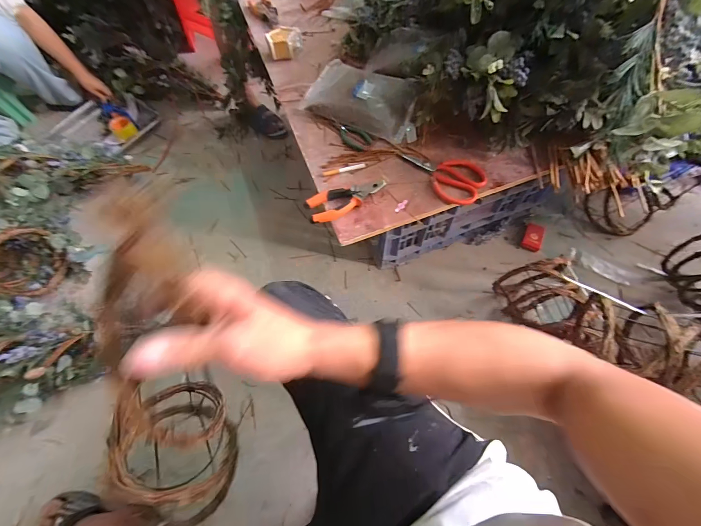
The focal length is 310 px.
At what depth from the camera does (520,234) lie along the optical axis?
105.4cm

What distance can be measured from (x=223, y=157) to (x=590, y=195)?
1345mm

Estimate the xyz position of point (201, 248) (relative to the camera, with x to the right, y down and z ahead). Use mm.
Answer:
(-510, -51, 1070)

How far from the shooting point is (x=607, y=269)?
3.268ft

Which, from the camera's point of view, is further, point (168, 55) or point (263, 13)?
point (168, 55)

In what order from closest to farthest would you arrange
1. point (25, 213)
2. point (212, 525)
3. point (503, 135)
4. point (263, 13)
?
point (503, 135)
point (212, 525)
point (263, 13)
point (25, 213)

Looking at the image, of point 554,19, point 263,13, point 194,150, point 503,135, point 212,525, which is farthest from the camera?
point 194,150

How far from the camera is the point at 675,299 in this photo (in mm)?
926

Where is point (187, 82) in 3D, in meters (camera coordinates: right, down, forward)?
(-0.653, -0.724, 1.258)

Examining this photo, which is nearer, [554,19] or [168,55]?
[554,19]

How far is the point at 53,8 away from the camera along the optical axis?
1.212 meters

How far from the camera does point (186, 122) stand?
1.275m

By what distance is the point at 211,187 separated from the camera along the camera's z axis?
45.93 inches

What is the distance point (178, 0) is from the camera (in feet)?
4.387

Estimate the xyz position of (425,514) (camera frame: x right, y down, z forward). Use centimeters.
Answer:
(9.1, 30.5, 38.0)

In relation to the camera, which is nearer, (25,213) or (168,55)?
(25,213)

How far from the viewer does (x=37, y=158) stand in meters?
1.029

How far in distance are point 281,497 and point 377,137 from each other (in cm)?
89.2

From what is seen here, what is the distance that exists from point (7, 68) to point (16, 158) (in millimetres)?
335

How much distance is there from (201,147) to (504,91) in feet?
3.677

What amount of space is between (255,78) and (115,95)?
0.656m

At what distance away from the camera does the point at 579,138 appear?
58.9cm

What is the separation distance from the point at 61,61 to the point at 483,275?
1.734 m
